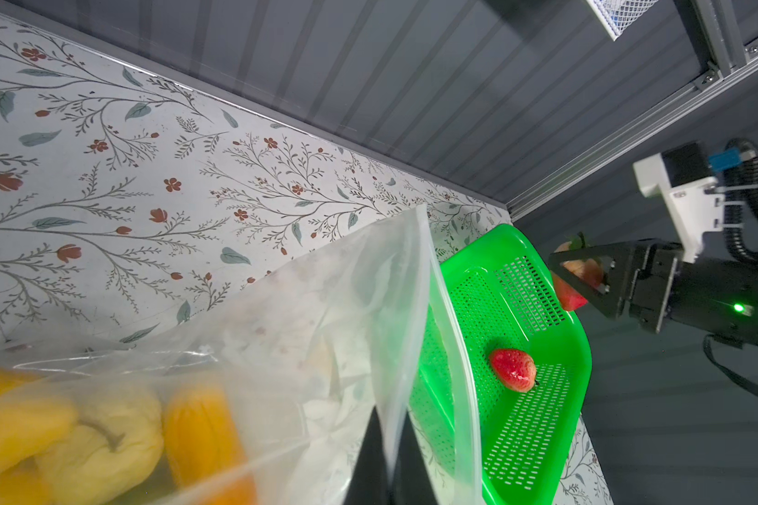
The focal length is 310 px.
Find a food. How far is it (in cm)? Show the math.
Position in the image: (103, 459)
Edges: (81, 404), (128, 489)
Size in pixels = √((128 - 81)² + (489 - 404)²) = 97 px
Actual size ≈ 6.1 cm
Distance from the camera = focal length · actual size / size in pixels = 310 · 6.1 / 97 = 19.5 cm
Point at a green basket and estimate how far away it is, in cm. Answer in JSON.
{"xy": [498, 281], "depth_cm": 60.5}
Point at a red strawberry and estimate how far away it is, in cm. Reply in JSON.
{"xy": [513, 367], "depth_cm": 48.3}
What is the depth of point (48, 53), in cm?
32.4
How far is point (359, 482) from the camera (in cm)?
6.5
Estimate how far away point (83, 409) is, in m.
0.204
